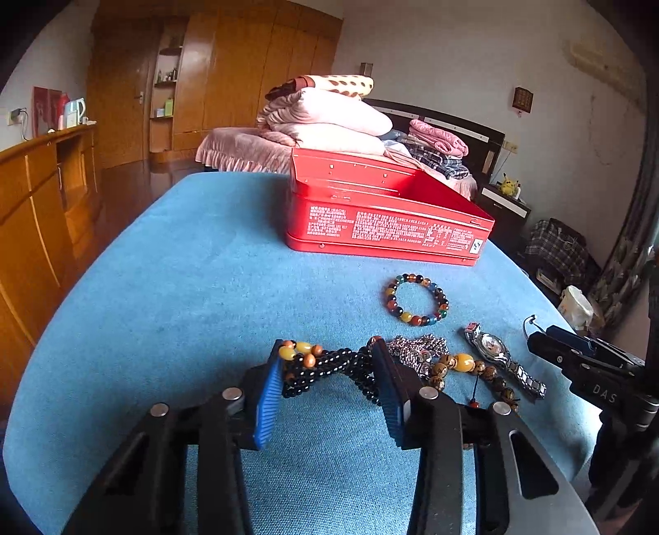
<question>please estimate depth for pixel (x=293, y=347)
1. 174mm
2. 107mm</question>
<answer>2.</answer>
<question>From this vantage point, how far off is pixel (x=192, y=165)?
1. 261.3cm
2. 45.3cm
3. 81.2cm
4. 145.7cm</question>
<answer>1.</answer>
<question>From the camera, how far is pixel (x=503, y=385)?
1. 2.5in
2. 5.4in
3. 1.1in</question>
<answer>2.</answer>
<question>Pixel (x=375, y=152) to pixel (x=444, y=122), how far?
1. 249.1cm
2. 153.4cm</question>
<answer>2.</answer>
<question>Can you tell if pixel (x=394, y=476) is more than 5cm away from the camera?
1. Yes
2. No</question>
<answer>1.</answer>
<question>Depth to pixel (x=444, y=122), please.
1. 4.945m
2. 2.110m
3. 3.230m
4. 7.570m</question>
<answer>2.</answer>
